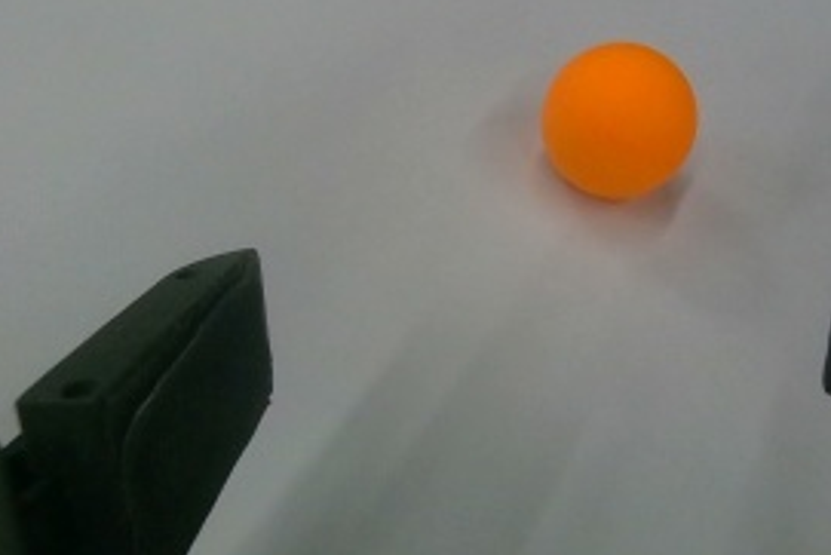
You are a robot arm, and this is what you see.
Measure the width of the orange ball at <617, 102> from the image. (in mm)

38 millimetres.

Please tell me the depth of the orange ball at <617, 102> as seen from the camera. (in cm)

15.9 centimetres.

